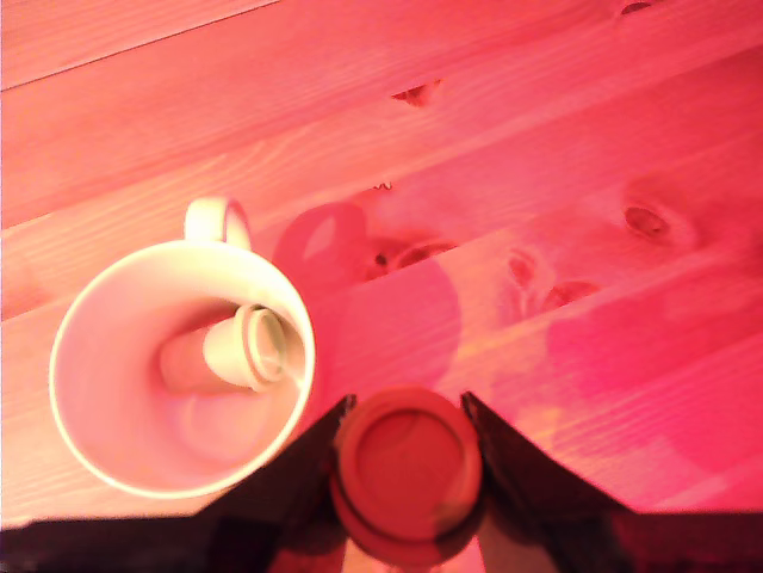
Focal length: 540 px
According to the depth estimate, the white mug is 190 millimetres from the camera.
